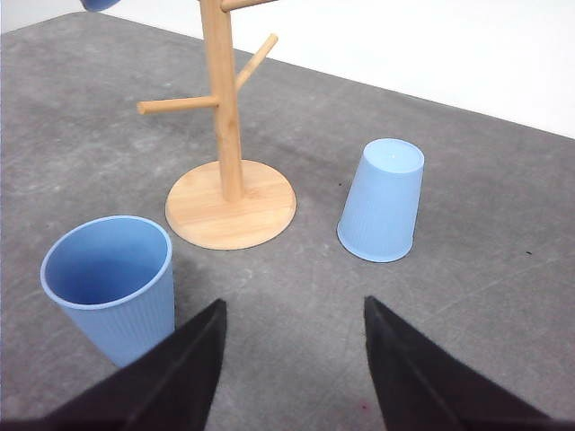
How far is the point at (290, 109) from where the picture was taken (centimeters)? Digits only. 65.7
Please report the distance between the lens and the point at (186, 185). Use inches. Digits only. 19.0
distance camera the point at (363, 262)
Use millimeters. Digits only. 425
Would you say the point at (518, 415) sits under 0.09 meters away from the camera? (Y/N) Y.
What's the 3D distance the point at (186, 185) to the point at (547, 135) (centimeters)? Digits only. 54.1
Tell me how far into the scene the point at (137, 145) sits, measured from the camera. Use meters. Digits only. 0.565
